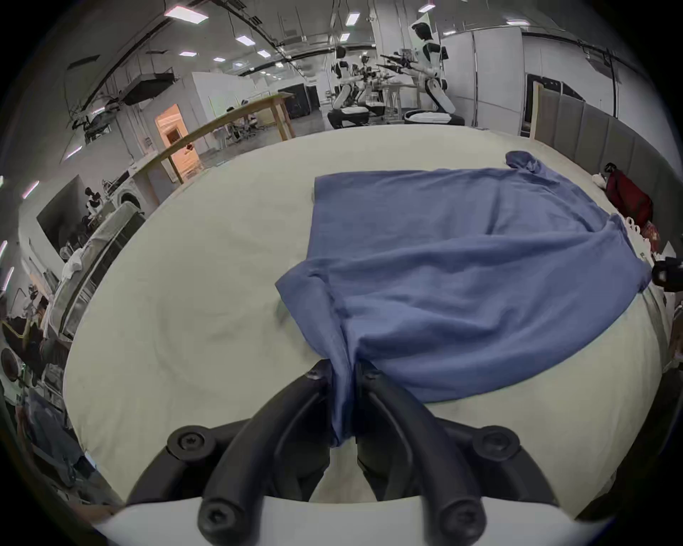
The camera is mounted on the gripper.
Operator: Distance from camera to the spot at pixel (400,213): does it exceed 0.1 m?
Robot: yes
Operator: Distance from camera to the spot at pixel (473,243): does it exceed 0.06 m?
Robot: yes
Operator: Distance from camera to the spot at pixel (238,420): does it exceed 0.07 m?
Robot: yes
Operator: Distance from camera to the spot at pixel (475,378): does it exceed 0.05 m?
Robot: yes
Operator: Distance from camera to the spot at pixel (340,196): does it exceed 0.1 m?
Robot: yes
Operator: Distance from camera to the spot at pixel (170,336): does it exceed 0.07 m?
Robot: yes
